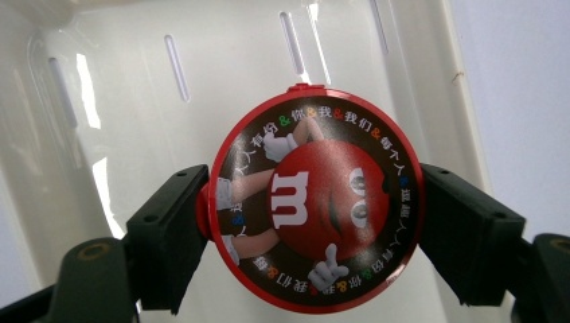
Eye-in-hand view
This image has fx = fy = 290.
How much further from the lens than point (19, 194) is point (403, 127)? Answer in centimeters. Digits only. 6.7
How much further from the lens than point (291, 113) is point (464, 144)? Answer in centimeters. Digits only. 7.6
Compute the depth of point (399, 151) in camera coordinates. Answer in centimeters. Digits only. 8.0
how far is it point (346, 35) to point (291, 113)
Answer in centimeters. Digits only. 11.9
